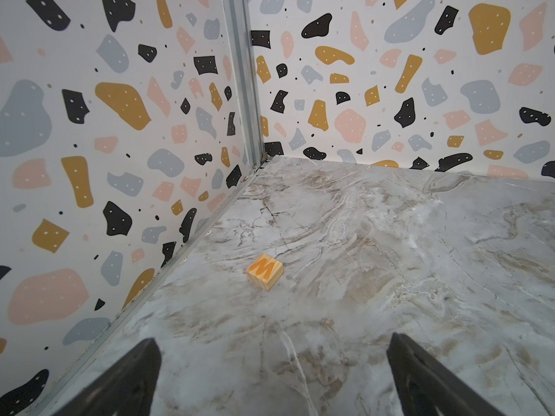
dist the point at column 2, row 85 to the point at column 486, row 79?
[1] 0.556m [2] 0.344m [3] 0.899m
1

Check whether the point at column 2, row 85 lies at a greater depth than the point at column 544, row 284.
[1] Yes [2] No
2

Compute the depth of the point at column 209, row 198 in camera coordinates.
[1] 0.439m [2] 0.277m
1

the depth at the point at column 394, row 281?
[1] 0.904m [2] 0.245m [3] 0.471m [4] 0.128m
2

Could you tell me how far apart the point at column 544, row 284 and the point at column 209, row 198 really are?
[1] 1.547m [2] 0.833m [3] 0.448m
3

